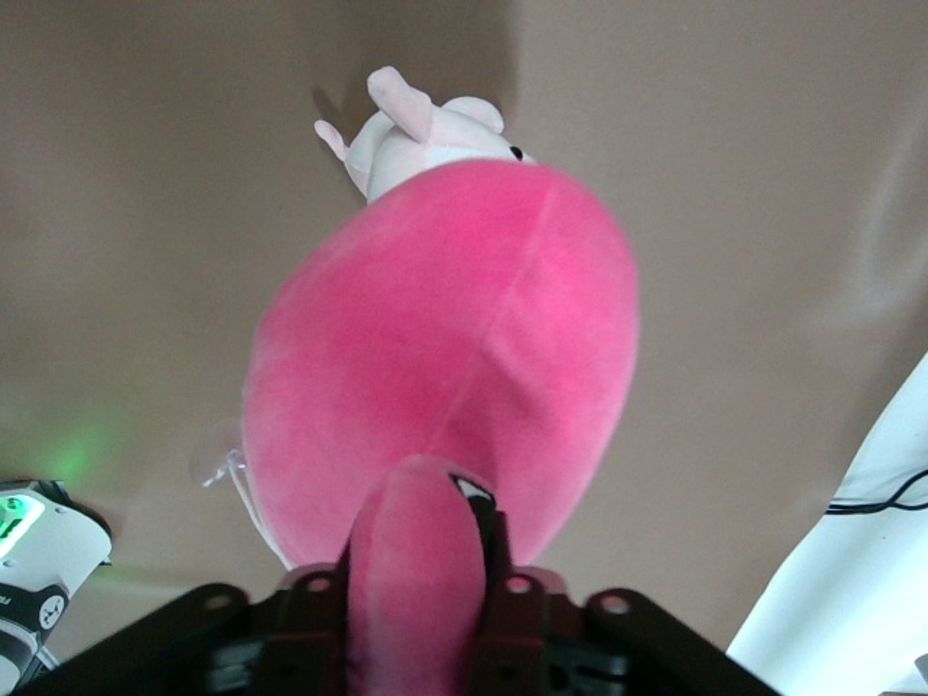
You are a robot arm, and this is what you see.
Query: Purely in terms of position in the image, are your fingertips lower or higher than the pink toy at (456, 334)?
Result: Lower.
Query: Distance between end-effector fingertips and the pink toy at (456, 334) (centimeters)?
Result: Approx. 6.9 cm.
